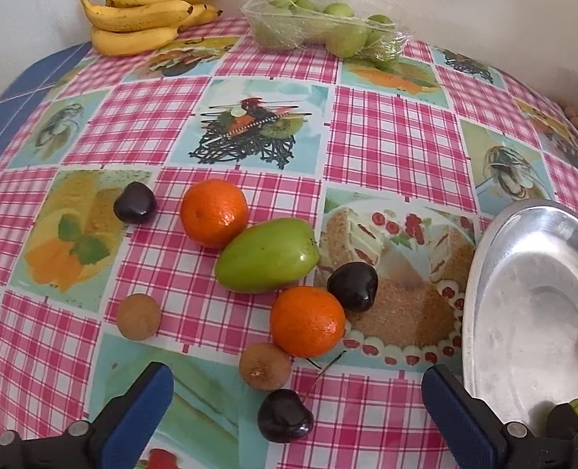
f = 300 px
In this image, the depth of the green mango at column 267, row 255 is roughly 149 millimeters.
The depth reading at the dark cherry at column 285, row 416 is 123 millimeters.
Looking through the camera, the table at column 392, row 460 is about 123 millimeters away.
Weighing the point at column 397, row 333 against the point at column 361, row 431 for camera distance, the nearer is the point at column 361, row 431.
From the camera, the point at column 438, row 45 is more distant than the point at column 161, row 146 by 120 millimeters.
